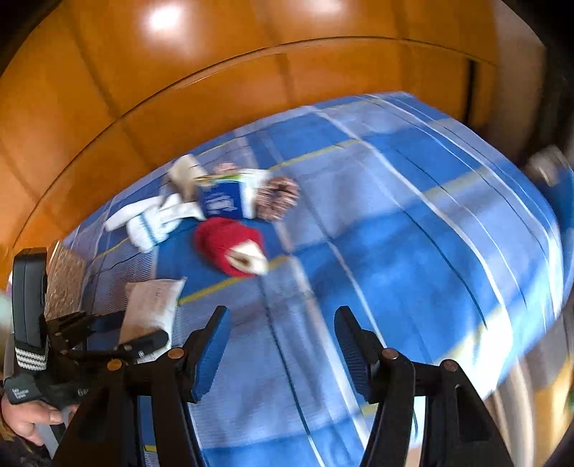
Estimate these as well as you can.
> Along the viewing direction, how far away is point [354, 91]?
0.453 m
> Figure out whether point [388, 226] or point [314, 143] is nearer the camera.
Point [388, 226]
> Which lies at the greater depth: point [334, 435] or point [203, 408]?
Point [203, 408]
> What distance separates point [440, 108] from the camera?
0.524 m
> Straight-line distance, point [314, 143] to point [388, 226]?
0.199 m
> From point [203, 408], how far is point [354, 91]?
0.687 m
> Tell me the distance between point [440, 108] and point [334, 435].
0.941 m
